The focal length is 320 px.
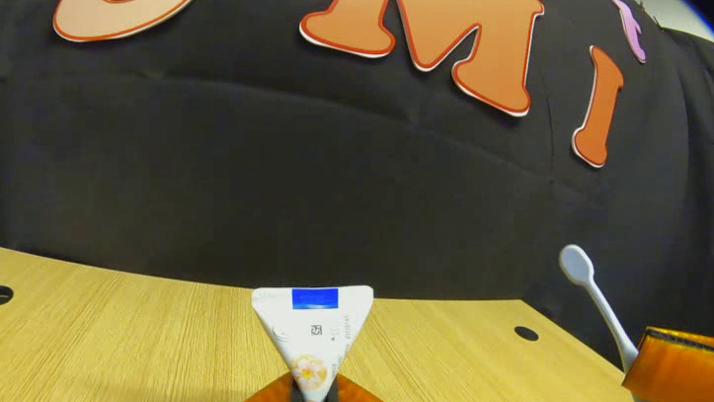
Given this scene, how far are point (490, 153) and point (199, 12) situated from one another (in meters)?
0.49

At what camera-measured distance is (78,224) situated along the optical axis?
33.6 cm

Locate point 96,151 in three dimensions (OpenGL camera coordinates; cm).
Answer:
(-34.8, 9.3, -32.0)

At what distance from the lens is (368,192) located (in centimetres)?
45.5

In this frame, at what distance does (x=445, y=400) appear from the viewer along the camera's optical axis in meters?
0.29

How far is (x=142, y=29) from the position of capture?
0.948ft

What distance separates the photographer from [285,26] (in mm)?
348

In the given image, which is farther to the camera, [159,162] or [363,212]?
[363,212]

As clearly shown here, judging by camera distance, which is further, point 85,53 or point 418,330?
point 418,330

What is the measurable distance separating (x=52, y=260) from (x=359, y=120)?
21.67 inches

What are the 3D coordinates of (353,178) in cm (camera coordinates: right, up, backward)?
(-0.5, 3.6, -44.1)

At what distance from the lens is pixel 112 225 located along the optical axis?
35.7 cm

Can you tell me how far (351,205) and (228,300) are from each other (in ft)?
0.78

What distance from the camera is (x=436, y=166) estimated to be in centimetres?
47.9

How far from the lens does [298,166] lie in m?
0.41

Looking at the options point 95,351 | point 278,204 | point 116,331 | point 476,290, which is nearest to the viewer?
point 95,351

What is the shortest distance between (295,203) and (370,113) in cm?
17.6
